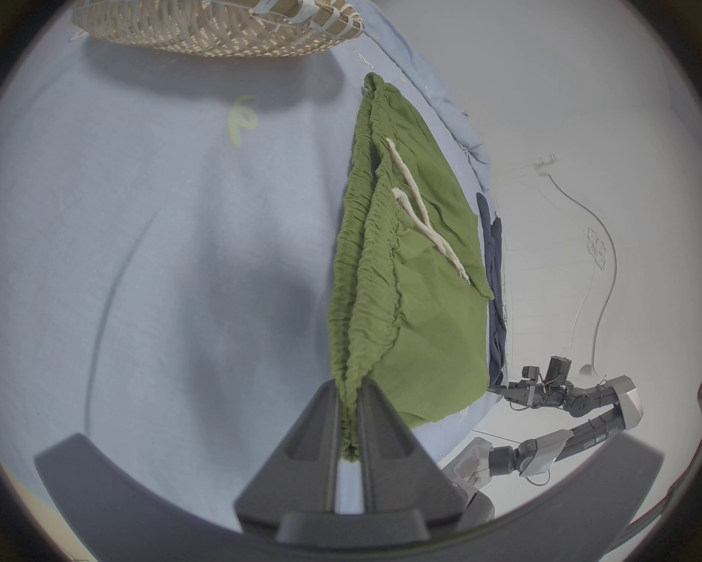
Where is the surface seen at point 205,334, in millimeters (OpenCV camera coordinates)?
(-67, 25, 75)

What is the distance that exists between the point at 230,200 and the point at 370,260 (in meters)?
0.086

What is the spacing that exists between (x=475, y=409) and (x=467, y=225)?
432 millimetres

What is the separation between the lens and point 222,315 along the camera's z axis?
82 millimetres

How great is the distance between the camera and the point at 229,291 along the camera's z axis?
8.6 cm

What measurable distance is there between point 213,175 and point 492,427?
853mm

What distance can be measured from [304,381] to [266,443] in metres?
0.043

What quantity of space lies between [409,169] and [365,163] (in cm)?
5.7

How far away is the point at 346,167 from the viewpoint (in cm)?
15.4

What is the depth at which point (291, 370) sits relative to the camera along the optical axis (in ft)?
0.334

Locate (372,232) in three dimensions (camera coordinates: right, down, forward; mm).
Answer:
(14, -31, 122)

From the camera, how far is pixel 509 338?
77.0cm

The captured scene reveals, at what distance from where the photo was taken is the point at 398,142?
17.9cm

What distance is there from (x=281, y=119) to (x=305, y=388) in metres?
0.187

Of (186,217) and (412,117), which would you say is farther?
(412,117)

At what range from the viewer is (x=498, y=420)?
495mm

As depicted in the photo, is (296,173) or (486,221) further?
(486,221)

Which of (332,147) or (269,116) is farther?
(332,147)

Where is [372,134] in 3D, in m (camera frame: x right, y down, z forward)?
(0.021, -0.140, 0.160)

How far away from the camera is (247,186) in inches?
3.82

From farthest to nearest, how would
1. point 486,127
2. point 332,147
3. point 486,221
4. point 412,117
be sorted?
point 486,127, point 486,221, point 412,117, point 332,147

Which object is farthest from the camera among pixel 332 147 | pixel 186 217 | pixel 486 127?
pixel 486 127

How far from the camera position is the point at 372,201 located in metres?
0.132
